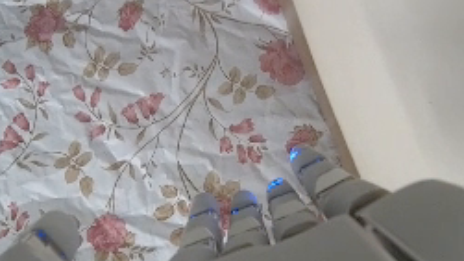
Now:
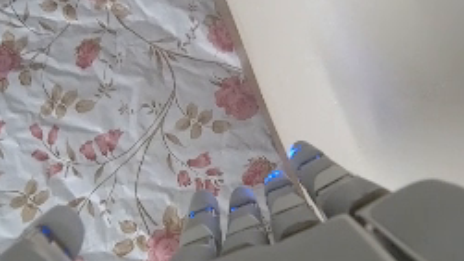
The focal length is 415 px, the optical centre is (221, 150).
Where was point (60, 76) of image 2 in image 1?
[102, 38]
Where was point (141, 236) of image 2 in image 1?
[182, 201]
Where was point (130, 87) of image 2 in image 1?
[172, 50]
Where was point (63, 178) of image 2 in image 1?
[106, 141]
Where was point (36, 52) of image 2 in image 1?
[79, 14]
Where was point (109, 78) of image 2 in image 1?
[152, 41]
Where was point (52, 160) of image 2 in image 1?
[95, 122]
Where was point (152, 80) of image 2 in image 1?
[195, 43]
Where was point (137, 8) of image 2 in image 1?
out of view
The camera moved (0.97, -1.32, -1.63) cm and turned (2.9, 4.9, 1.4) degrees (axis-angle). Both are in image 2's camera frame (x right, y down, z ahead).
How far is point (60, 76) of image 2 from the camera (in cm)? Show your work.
In image 1: (102, 38)
Lens distortion: small, but non-square pixels can throw off triangulation
Estimated depth ≈ 56.1 cm
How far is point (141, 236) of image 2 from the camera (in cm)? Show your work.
In image 1: (182, 201)
Lens distortion: small, but non-square pixels can throw off triangulation
Estimated depth ≈ 50.9 cm
